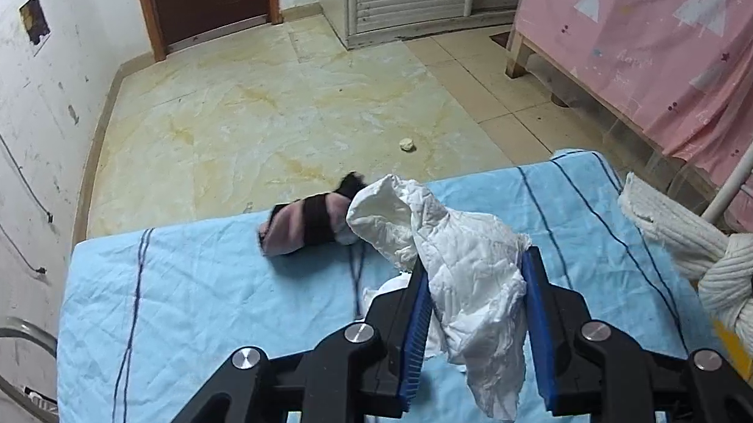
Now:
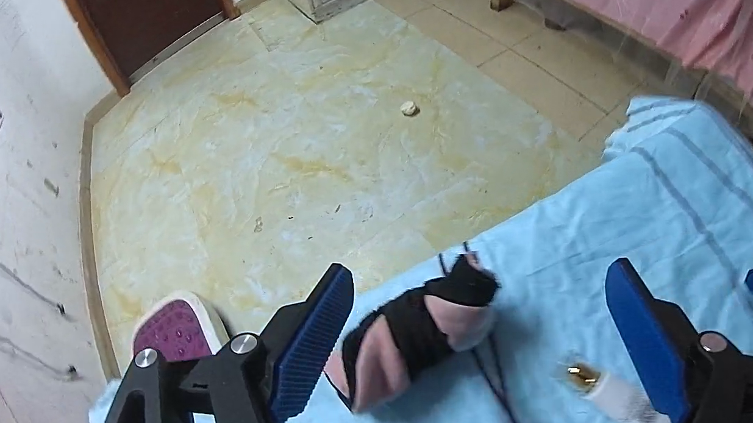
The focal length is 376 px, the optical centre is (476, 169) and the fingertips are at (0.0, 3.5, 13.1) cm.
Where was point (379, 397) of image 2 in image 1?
[280, 243]
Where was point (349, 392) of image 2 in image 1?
[264, 232]
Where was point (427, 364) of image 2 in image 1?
[318, 241]
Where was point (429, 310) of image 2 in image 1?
[326, 199]
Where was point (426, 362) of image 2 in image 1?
[318, 239]
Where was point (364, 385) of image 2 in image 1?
[274, 230]
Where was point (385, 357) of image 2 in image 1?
[292, 218]
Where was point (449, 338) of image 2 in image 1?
[332, 220]
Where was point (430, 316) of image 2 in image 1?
[325, 202]
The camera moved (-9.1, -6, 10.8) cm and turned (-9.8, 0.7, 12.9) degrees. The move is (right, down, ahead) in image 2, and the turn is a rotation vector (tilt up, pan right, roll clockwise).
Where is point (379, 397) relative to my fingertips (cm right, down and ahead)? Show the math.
Same point in image 1: (280, 243)
Lens distortion: too large to triangulate
Depth by eye ≈ 14.1 cm
Right of the camera ≈ -4.3 cm
Down from the camera ≈ 10.1 cm
Offset = (right, down, depth) - fingertips = (-4.3, 10.1, 14.1) - (0.0, 3.5, 13.1) = (-4.3, 6.6, 1.0) cm
Between the fingers? no
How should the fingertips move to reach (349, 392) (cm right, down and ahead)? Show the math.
Same point in image 1: (264, 232)
Lens distortion: too large to triangulate
Depth by eye ≈ 13.9 cm
Right of the camera ≈ -5.7 cm
Down from the camera ≈ 9.9 cm
Offset = (right, down, depth) - fingertips = (-5.7, 9.9, 13.9) - (0.0, 3.5, 13.1) = (-5.7, 6.4, 0.8) cm
Between the fingers? no
